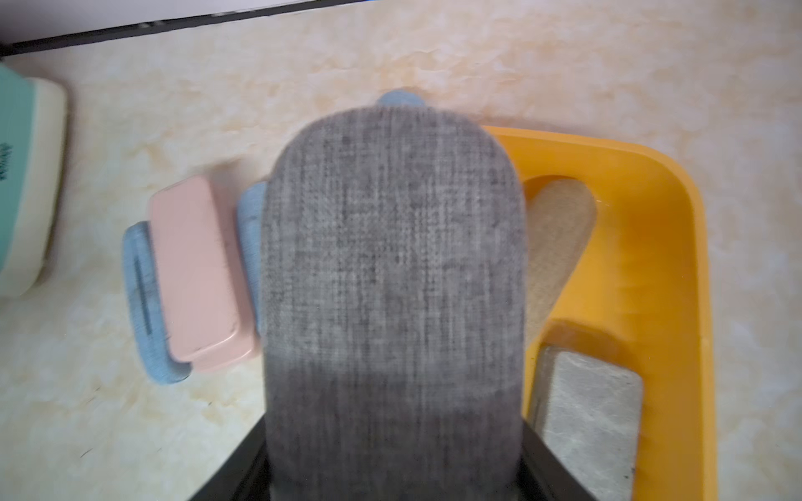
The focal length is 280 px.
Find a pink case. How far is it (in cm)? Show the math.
Location: (207, 308)
Edges: (187, 179), (216, 368)
Span in pixels = √((216 - 187)² + (368 - 179)²) = 191 px
True span ≈ 17.9 cm
Distance = focal length · true span / span in pixels = 280 · 17.9 / 191 = 26.2 cm
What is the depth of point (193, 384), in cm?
30.3
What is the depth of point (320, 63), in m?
0.380
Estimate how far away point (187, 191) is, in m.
0.288
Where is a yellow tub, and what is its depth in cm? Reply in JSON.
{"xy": [630, 314], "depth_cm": 25.9}
